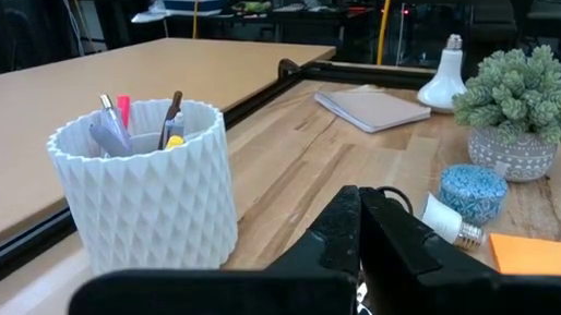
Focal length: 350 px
[request] The sticky note lands on which side, right or left, if the image is flipped side-to-side?
[reply] left
[request] If a perception system reported the bulb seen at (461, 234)'s side relative to the gripper in the camera view without error, which side would it report, left or right?
[reply] right
